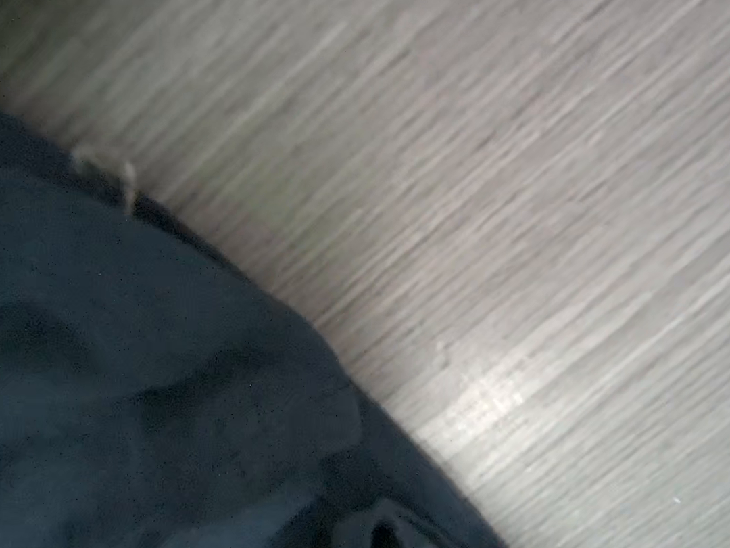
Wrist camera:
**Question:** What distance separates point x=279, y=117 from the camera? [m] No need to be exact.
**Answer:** Point x=279, y=117 lies at roughly 0.09 metres from the camera.

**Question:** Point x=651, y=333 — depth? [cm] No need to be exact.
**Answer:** The distance between the lens and point x=651, y=333 is 10 centimetres.

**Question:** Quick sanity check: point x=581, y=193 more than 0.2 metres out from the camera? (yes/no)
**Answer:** no

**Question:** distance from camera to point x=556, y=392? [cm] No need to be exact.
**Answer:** The z-distance from the camera to point x=556, y=392 is 10 centimetres.

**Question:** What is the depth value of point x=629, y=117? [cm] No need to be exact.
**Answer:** The z-distance from the camera to point x=629, y=117 is 9 centimetres.

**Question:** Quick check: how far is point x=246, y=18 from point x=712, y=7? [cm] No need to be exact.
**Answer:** The segment joining point x=246, y=18 and point x=712, y=7 has a length of 9 centimetres.

